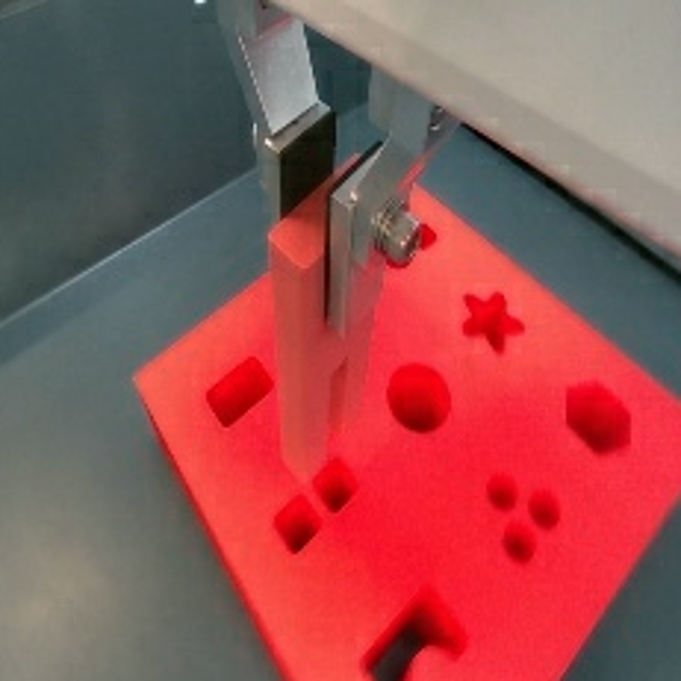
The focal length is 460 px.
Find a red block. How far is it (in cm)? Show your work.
Location: (502, 473)
Endpoints: (243, 597), (639, 369)
Apparent span = sqrt((639 - 243)**2 + (597 - 369)**2) = 457 px
Real span ~ 23.6 cm
Distance = focal length * real span / apparent span = 460 * 23.6 / 457 = 23.8 cm
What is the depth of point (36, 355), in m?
0.35
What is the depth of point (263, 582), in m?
0.21
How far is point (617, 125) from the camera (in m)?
0.06
